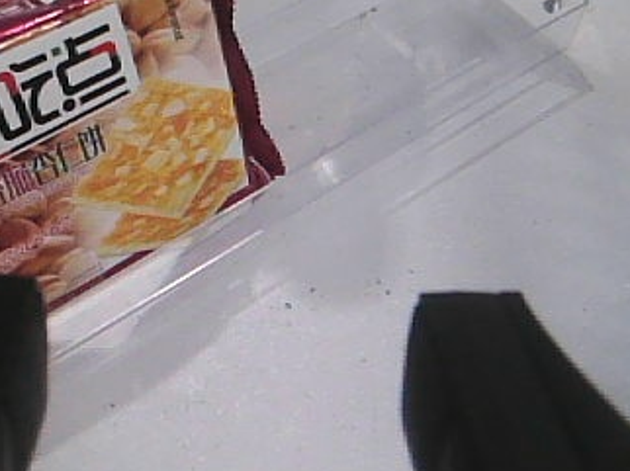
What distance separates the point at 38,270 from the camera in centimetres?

33.7 cm.

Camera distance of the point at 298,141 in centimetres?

Roughly 43.2 cm.

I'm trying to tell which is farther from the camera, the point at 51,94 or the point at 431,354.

The point at 51,94 is farther.

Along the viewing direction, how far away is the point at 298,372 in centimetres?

Approximately 37.5 cm.

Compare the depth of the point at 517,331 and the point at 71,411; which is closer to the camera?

The closer one is the point at 517,331.

